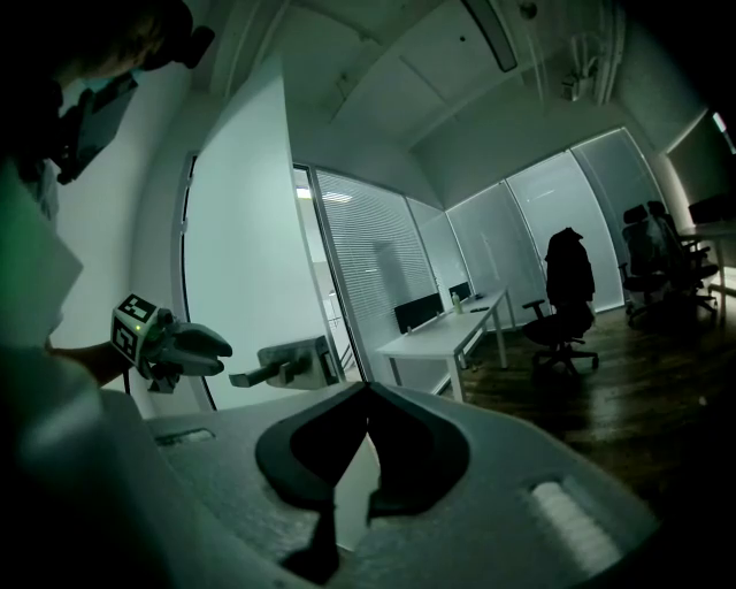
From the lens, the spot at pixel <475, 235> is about 96.4 in away.
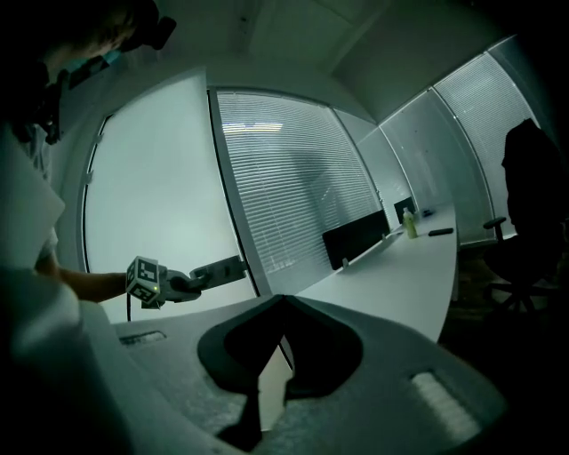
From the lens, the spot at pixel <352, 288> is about 19.8 in away.
